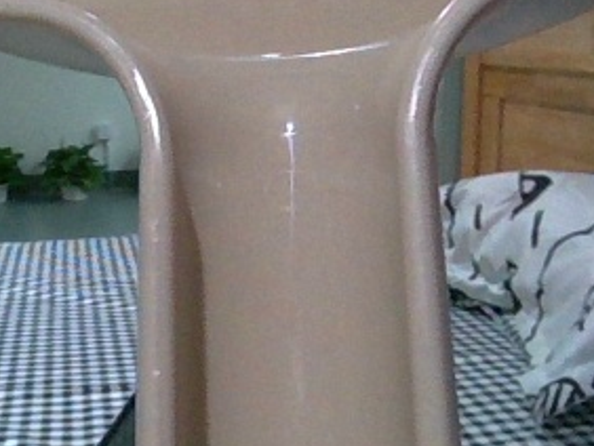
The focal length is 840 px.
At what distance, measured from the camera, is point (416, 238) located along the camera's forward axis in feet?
0.270

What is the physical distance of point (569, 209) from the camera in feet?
3.237

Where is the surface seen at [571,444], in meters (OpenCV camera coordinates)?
(0.248, 0.203, 0.796)

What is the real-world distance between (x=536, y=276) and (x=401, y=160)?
0.909 meters

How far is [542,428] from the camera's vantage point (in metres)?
0.835

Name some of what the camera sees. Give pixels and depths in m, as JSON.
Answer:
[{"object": "clamped dustpan", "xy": [287, 247], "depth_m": 0.088}]

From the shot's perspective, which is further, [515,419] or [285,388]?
[515,419]

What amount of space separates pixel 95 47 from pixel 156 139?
1.3 centimetres

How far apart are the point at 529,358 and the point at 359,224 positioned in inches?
35.25

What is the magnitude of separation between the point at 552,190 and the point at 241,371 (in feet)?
3.294

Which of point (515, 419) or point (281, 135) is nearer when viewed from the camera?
point (281, 135)

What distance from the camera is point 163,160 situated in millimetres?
85

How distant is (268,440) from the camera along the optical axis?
0.263 feet

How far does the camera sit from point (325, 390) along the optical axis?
0.269 ft

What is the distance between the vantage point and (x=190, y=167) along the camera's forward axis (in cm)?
9.1

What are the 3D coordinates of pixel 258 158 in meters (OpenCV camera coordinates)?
(-0.004, -0.007, 0.092)

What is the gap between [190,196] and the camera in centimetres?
9.0
